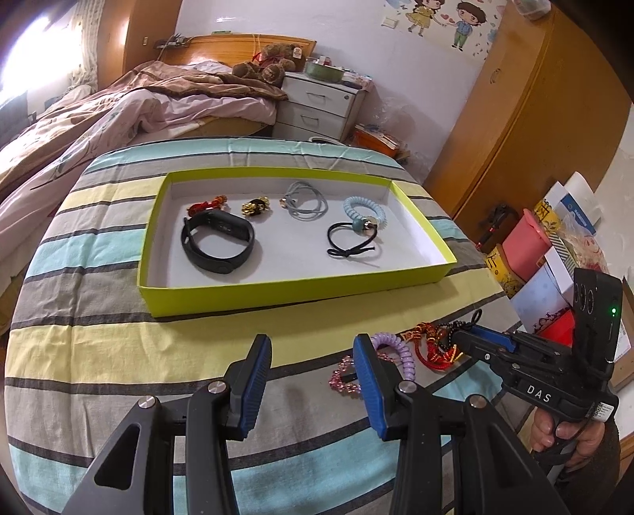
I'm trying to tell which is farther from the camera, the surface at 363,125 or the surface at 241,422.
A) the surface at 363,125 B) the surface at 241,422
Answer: A
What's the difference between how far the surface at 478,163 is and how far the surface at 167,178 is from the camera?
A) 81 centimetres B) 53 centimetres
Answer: B
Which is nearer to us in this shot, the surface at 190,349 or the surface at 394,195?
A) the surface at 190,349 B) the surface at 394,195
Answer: A
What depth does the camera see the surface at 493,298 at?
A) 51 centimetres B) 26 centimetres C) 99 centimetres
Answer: B
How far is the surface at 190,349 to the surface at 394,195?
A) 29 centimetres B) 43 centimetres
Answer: A
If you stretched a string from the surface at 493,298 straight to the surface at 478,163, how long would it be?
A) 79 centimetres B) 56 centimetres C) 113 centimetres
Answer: A
